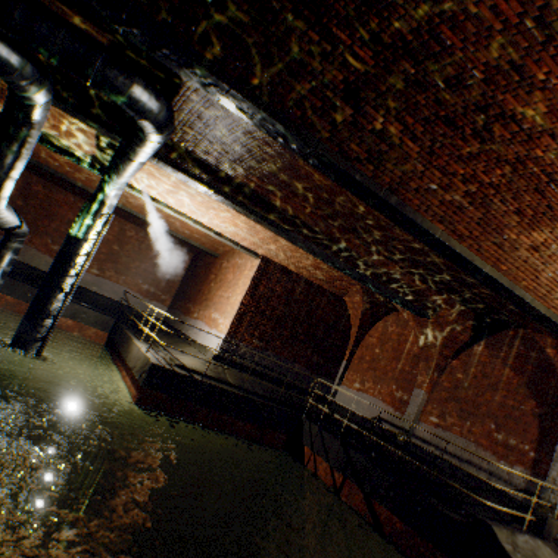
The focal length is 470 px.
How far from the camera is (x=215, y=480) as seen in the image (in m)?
14.1

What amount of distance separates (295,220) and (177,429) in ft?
22.7

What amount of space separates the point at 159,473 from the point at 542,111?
12917mm

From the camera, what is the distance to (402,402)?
14620 millimetres

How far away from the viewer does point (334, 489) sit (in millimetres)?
12189

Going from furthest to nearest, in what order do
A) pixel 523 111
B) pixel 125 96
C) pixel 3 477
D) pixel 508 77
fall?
pixel 3 477
pixel 125 96
pixel 523 111
pixel 508 77

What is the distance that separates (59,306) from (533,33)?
14018 millimetres

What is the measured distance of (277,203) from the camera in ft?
35.3

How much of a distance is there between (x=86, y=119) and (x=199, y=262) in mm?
14260

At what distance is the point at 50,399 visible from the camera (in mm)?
21615

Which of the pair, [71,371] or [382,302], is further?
[71,371]

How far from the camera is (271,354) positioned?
17045 mm

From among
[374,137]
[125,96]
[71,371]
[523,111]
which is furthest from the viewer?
[71,371]

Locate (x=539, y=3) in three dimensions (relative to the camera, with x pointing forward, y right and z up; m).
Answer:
(3.28, 1.88, 1.98)

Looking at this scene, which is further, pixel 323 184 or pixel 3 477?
pixel 3 477

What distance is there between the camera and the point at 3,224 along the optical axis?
1233cm

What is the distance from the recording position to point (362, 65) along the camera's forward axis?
16.5 feet

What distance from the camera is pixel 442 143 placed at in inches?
220

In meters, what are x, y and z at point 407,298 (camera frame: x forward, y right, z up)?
(13.15, 3.72, -0.56)

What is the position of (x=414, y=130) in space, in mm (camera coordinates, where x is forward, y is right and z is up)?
(5584, 1644, 1774)

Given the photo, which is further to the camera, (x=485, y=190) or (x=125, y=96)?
(x=125, y=96)

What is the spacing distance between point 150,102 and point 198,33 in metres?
2.27

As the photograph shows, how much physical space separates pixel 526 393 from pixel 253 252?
32.2 ft
